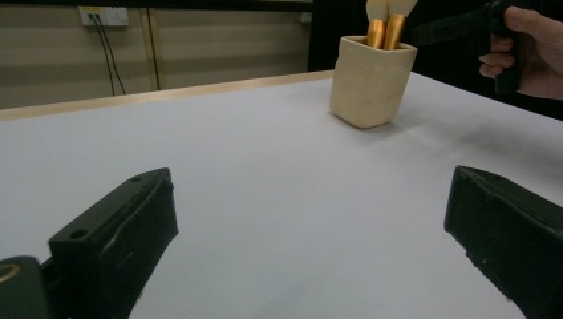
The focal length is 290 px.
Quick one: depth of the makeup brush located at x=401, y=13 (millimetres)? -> I'd estimate 366 millimetres.
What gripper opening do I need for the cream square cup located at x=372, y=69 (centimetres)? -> About 9.7 centimetres across.
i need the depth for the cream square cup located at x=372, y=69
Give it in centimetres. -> 35.7 centimetres, roughly.
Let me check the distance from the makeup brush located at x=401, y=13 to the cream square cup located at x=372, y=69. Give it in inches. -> Roughly 3.4 inches in a straight line.
